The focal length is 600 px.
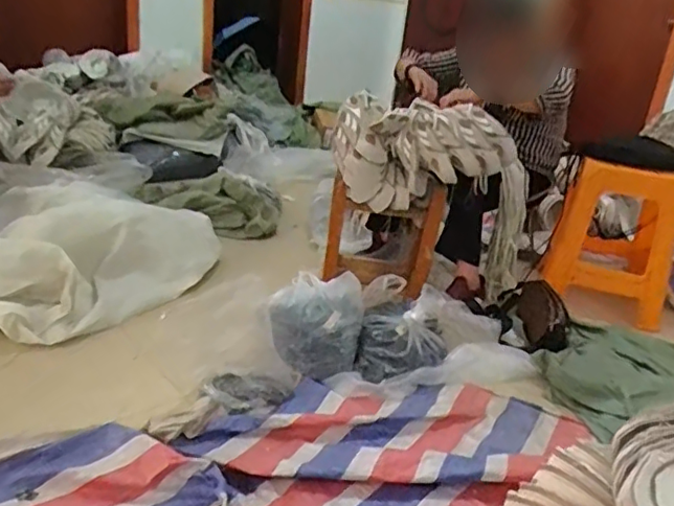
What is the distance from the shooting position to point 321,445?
3.824 feet

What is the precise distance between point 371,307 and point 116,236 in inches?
27.84

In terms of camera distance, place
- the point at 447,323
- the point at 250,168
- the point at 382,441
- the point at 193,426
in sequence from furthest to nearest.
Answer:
the point at 250,168
the point at 447,323
the point at 382,441
the point at 193,426

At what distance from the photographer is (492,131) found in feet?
4.969

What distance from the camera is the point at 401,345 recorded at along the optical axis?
1.415 meters

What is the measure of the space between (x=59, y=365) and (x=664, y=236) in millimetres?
1617

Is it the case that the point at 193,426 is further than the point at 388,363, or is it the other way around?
the point at 388,363

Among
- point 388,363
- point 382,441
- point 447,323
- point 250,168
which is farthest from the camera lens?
point 250,168

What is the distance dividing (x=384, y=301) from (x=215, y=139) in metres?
1.360

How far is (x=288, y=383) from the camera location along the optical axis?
1327 mm

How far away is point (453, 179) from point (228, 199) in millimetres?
924

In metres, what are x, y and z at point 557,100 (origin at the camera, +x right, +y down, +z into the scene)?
(0.592, -0.409, 1.623)

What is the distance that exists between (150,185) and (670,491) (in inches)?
76.37

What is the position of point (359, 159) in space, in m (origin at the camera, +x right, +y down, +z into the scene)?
(0.058, -0.241, 1.553)

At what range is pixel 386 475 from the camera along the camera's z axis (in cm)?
106.9

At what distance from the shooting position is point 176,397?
1.242m

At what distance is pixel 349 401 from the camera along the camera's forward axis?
1.297 metres

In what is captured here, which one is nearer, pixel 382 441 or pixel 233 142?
pixel 382 441

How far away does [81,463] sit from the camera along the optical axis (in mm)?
1033

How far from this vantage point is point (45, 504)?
0.975 meters

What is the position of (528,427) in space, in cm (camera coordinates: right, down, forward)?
(40.7, 37.2, 128.8)

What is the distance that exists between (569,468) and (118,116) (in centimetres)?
224.0
